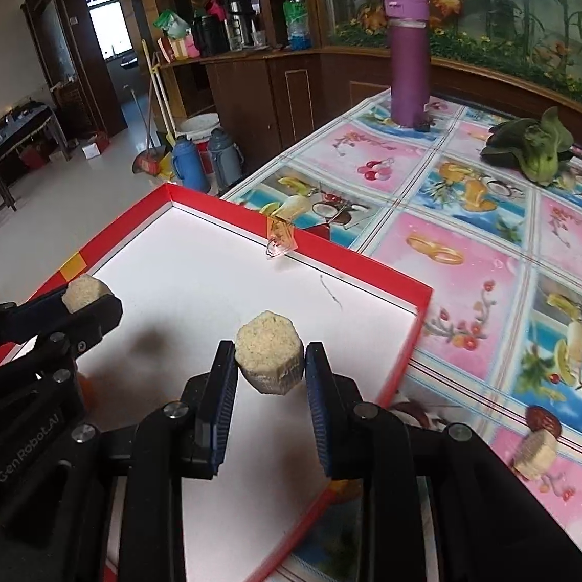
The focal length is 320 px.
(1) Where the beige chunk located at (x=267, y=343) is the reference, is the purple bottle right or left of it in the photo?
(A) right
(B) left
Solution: (A) right
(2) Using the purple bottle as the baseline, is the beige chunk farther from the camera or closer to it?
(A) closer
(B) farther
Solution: (A) closer
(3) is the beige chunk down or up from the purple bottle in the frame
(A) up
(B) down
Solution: (B) down
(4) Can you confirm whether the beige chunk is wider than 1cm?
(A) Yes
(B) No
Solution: (A) Yes
